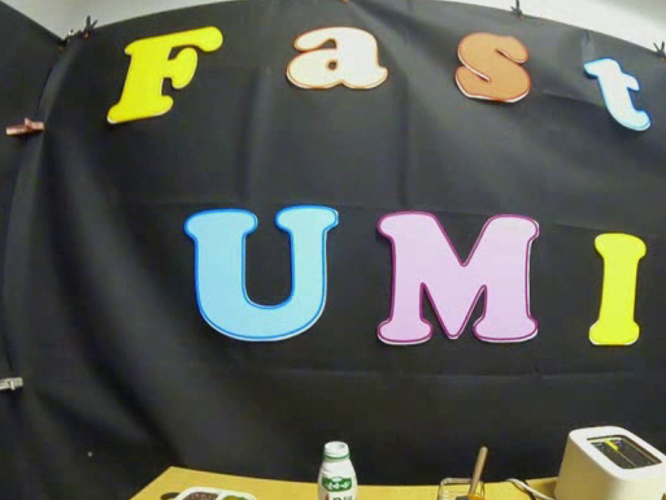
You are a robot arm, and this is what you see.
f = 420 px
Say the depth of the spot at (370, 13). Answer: 97.5 cm
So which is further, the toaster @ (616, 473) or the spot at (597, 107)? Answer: the spot at (597, 107)
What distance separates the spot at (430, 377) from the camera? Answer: 82.1 cm
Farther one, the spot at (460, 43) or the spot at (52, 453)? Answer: the spot at (460, 43)
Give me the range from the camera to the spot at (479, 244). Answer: 86.1 cm
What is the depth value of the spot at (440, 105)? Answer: 91.9 cm
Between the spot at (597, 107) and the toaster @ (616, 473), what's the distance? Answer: 97.9 cm
